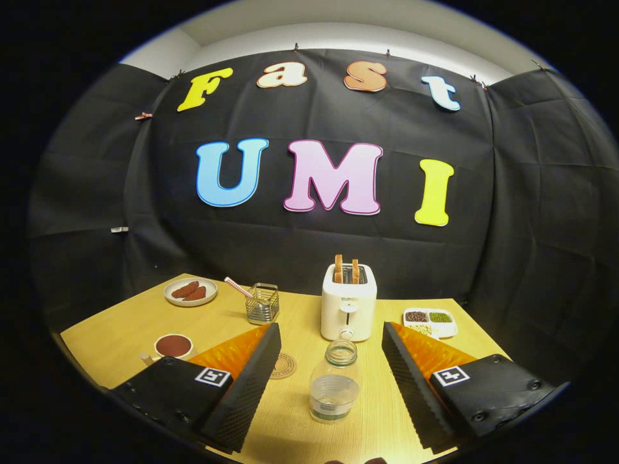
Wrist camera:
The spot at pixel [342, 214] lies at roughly 0.76 meters from the camera.
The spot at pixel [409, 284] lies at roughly 0.76 meters from the camera.
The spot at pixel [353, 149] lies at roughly 0.73 meters from the camera.
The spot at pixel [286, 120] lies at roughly 0.75 meters from the camera.
